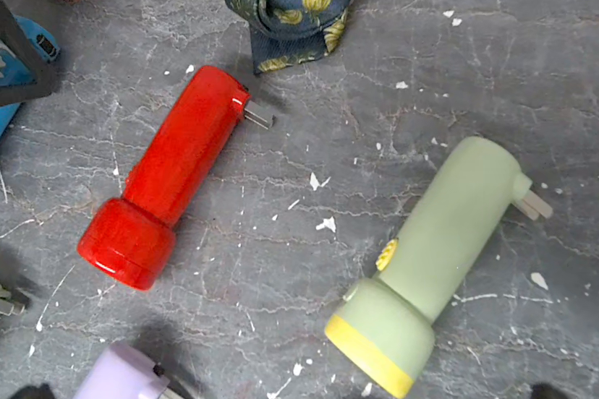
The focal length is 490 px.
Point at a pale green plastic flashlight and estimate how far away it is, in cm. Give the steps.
Location: (381, 324)
Edge pixels: (355, 364), (517, 162)
Size in pixels = √((517 - 355)² + (364 - 162)²) = 259 px
True size ≈ 11.7 cm
Distance from the camera = focal length · true size / size in pixels = 490 · 11.7 / 259 = 22.1 cm
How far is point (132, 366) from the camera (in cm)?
23.9
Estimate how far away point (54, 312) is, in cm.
28.5
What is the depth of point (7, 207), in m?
0.31
